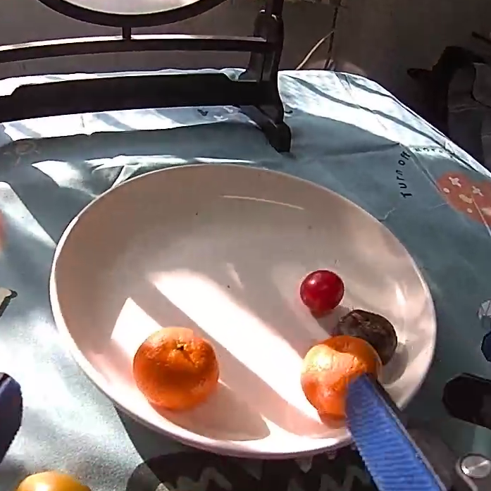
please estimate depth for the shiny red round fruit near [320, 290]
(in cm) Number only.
27.3

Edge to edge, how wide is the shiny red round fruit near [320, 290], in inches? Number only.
1.1

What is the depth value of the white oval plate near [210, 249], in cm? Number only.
32.8

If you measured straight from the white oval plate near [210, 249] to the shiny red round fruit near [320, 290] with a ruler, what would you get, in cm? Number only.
9.2

